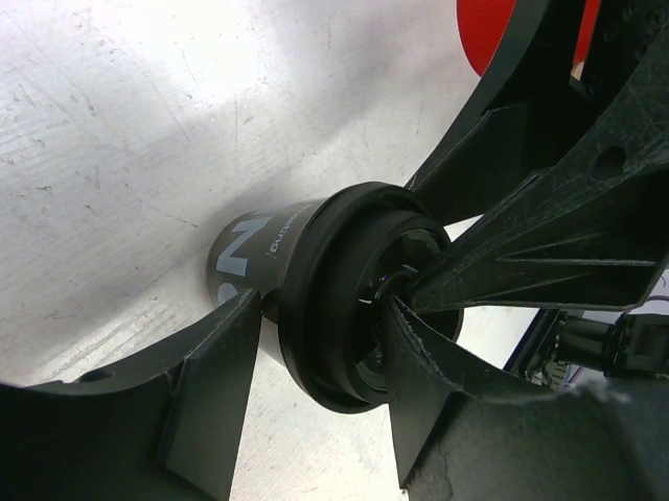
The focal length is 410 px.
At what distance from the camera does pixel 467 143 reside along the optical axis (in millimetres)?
157

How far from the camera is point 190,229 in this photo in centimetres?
20.4

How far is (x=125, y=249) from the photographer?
18.5 cm

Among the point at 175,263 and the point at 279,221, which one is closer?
the point at 279,221

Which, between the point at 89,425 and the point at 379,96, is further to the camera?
the point at 379,96

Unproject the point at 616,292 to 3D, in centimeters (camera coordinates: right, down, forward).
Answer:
(9.9, 1.3, 14.2)

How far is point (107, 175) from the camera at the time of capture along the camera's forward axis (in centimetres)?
17.7

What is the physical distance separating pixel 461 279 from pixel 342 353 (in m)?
0.048

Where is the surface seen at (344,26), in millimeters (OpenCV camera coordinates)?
(8, -143, 255)

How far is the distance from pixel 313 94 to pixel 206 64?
0.221ft

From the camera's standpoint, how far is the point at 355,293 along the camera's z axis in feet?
0.425

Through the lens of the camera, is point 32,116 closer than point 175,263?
Yes

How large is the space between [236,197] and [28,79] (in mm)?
98

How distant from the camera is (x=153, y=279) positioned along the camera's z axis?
0.195m

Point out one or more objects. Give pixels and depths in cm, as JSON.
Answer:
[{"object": "cup", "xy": [251, 251], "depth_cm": 17.2}]

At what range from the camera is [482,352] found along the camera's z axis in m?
0.417

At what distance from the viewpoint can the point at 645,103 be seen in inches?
3.89

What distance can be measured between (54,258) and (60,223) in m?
0.014
